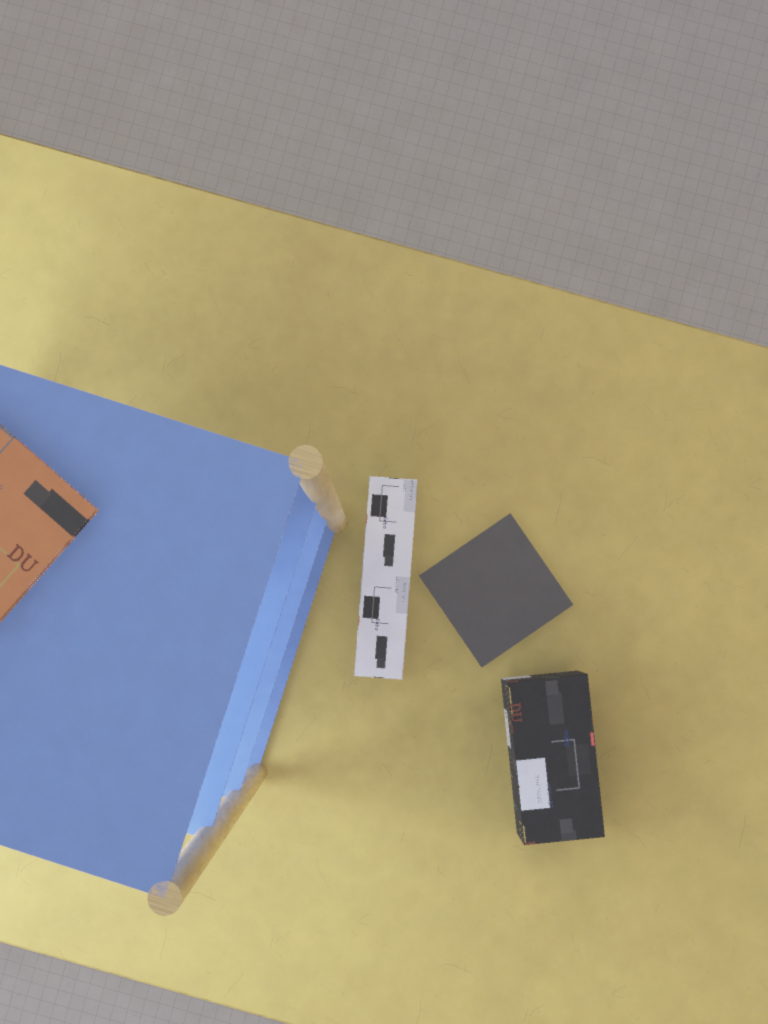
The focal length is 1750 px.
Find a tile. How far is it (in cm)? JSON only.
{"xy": [496, 590], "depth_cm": 162.8}
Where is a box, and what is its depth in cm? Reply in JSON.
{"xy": [385, 577], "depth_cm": 159.6}
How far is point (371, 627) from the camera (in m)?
1.59
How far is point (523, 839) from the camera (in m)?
1.54
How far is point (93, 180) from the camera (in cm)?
165.1
